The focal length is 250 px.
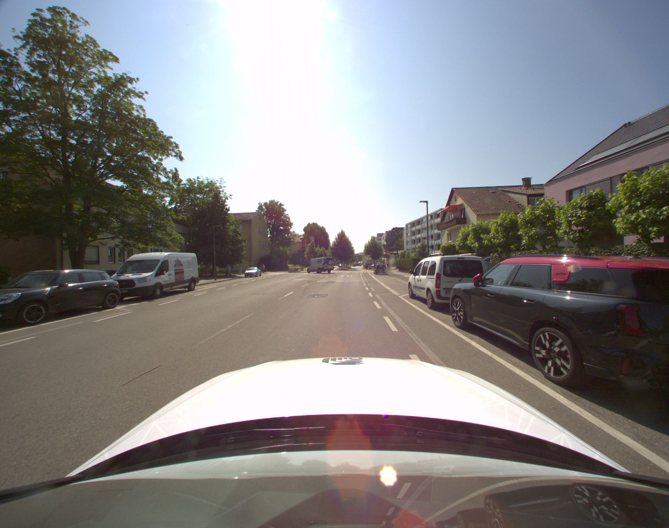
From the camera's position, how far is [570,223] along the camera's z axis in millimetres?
8581

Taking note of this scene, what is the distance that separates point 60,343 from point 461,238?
18952mm

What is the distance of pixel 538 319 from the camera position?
3515 millimetres

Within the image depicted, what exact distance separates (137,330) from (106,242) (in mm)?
23714

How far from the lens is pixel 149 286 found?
1210 centimetres

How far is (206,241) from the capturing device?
34.9m

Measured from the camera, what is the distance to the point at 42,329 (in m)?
6.48

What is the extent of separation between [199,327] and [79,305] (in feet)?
19.9

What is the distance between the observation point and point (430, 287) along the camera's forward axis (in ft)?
26.7

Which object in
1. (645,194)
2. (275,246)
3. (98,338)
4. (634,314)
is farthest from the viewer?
(275,246)

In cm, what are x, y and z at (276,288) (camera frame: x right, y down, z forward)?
(-400, 165, 1600)

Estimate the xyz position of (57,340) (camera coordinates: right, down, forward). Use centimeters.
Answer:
(-612, 167, 544)

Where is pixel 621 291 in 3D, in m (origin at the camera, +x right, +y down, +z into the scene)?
(3.01, 0.31, 2.67)

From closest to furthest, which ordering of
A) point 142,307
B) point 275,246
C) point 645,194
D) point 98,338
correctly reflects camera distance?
point 98,338
point 645,194
point 142,307
point 275,246

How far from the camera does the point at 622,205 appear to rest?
23.1 feet

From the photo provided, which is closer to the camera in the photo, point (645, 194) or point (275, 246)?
point (645, 194)

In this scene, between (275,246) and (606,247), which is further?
(275,246)

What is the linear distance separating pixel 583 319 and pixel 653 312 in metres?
0.51

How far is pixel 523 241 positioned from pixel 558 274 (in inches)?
381

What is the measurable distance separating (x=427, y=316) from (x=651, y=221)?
5.88 meters

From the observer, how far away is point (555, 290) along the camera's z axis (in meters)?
3.30

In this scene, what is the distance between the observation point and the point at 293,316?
734cm

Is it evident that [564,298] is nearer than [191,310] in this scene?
Yes
